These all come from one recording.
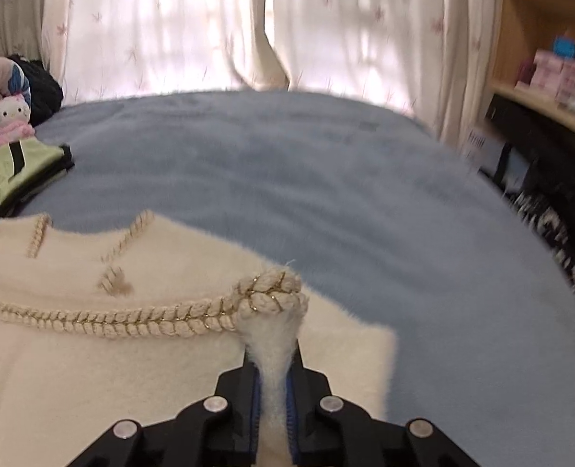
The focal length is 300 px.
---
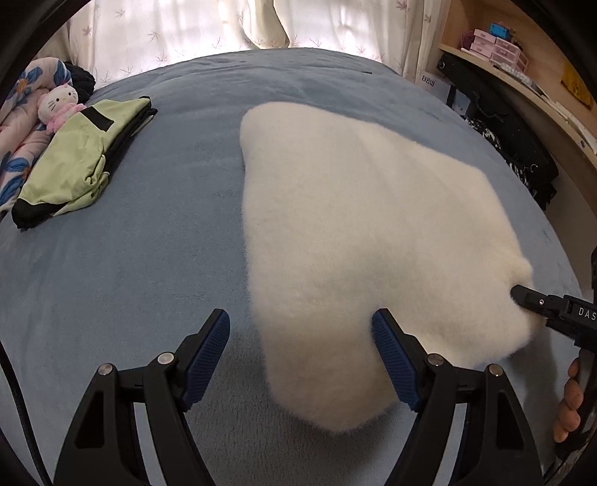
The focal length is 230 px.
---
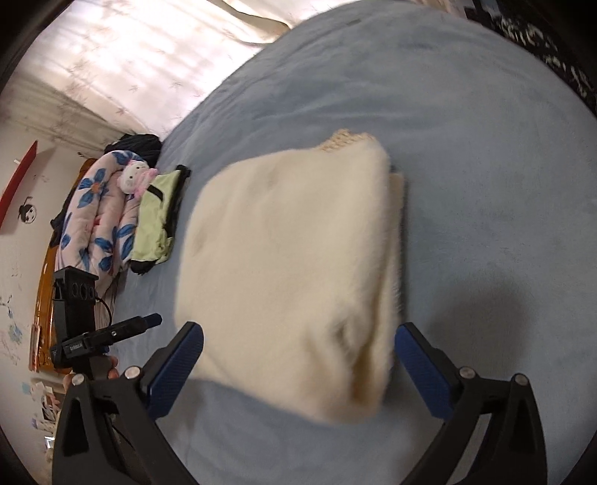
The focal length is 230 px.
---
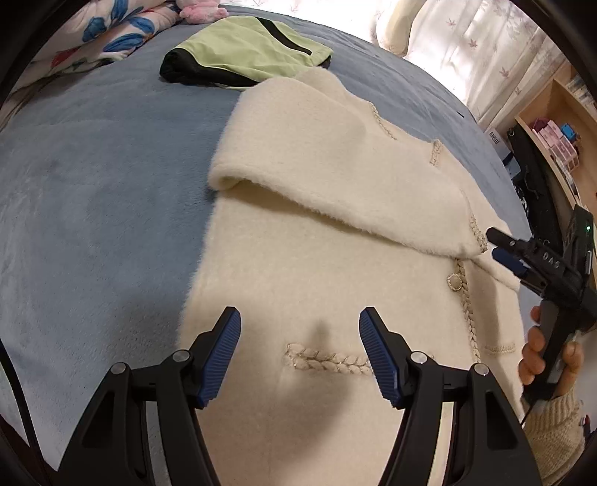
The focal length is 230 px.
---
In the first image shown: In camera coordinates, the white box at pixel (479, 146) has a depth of 929 millimeters.
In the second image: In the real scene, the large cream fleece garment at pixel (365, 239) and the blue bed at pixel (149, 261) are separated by 177 millimeters, point to point.
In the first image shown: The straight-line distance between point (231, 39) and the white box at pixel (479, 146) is 1007 millimeters.
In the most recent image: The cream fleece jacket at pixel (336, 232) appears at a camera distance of 194 millimeters.
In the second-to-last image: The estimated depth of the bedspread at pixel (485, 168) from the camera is 153 millimeters.
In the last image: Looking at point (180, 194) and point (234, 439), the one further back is point (180, 194).
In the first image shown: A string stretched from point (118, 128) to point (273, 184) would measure 471 millimeters.
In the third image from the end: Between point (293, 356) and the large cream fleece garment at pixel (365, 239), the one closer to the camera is point (293, 356).
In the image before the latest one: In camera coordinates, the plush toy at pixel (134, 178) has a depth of 781 millimeters.
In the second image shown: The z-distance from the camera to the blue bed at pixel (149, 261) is 172 millimeters.
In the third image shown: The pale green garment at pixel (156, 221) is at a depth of 553 millimeters.
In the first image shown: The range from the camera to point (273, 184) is 401 millimeters.
